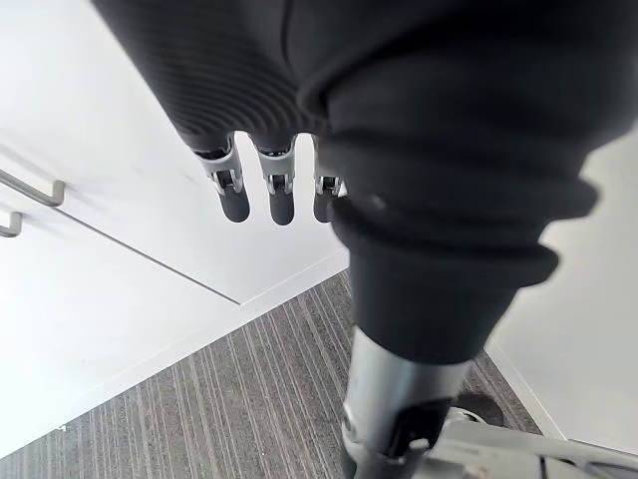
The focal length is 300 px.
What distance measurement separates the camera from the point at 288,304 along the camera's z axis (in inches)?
24.77

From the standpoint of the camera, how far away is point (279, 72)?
0.209 feet

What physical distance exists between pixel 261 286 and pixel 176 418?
0.33 metres

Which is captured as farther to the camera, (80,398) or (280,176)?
(80,398)

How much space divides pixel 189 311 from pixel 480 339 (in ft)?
1.81

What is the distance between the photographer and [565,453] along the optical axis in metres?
0.13

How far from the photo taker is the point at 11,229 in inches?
11.72

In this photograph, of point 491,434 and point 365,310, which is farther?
point 491,434

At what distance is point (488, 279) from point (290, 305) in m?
0.59

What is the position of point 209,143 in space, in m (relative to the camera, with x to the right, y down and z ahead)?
(-0.040, -0.036, 0.103)

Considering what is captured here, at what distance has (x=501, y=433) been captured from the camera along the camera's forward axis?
5.49 inches

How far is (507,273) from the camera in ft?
0.20

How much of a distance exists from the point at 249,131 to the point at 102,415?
33.28 inches

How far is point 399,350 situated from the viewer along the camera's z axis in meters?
0.07

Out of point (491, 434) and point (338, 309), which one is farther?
point (338, 309)

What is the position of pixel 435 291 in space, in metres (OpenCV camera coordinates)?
(0.021, 0.009, 0.060)

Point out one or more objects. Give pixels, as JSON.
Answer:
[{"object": "white cabinet fronts", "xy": [119, 299]}]

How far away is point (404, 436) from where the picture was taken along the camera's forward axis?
0.251ft
